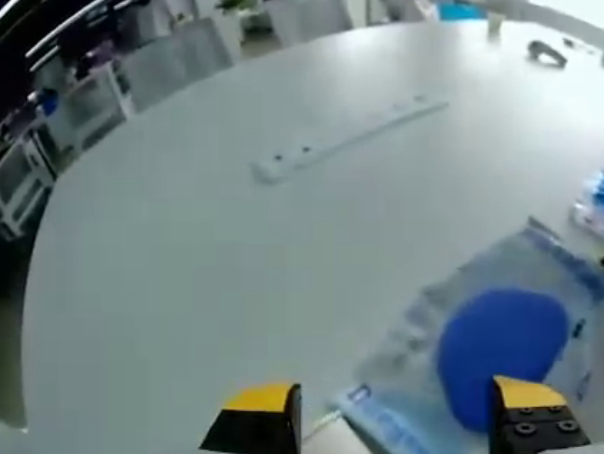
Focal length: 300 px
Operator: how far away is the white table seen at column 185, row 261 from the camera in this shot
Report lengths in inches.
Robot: Approx. 11 in.
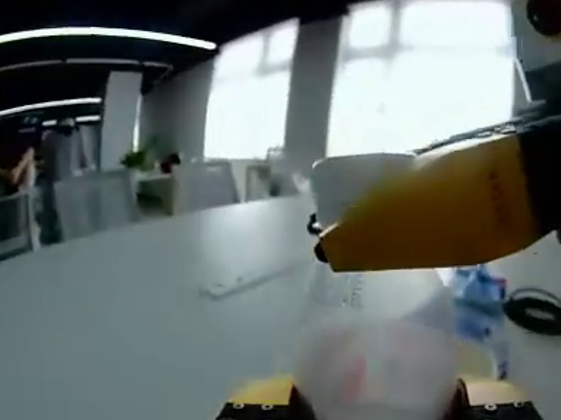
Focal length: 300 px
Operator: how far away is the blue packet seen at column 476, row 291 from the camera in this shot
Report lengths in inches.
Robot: Approx. 13 in.
